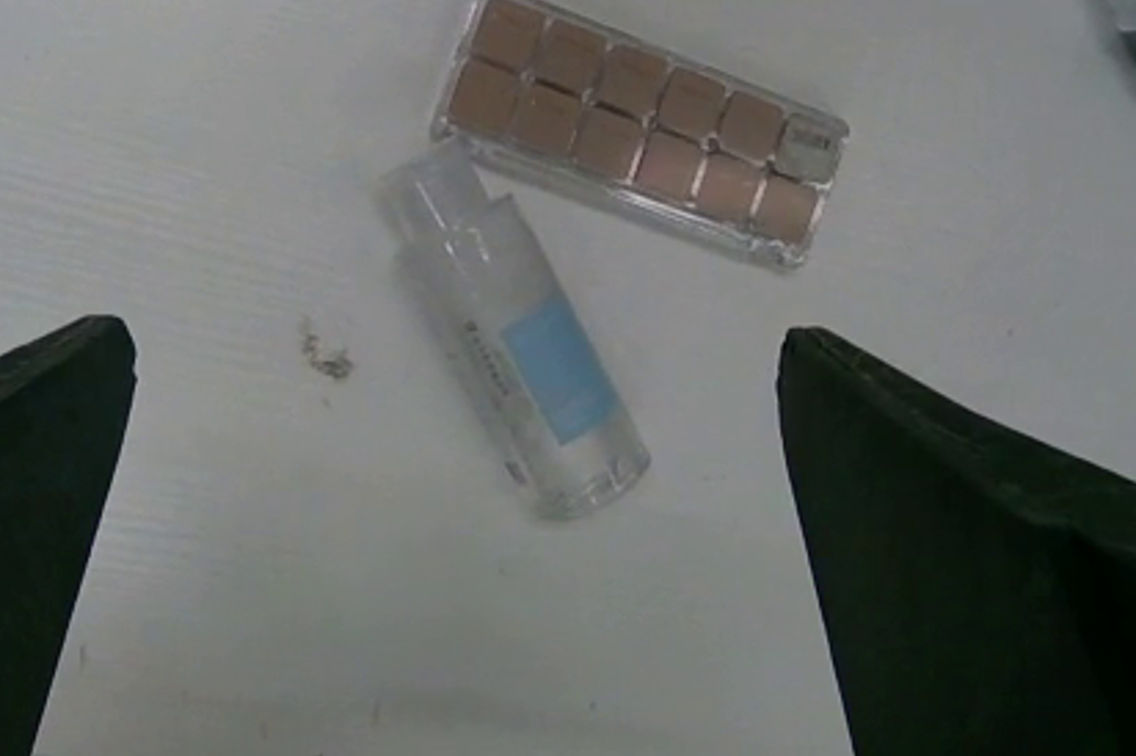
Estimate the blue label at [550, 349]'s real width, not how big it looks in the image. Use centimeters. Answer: 2.2 centimeters.
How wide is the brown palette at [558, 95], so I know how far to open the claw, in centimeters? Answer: 5.1 centimeters.
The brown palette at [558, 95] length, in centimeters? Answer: 12.6 centimeters.
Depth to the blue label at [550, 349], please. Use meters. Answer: 0.308 meters.
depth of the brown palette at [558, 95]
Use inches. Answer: 13.1 inches.
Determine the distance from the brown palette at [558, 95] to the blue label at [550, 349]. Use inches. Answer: 3.1 inches.
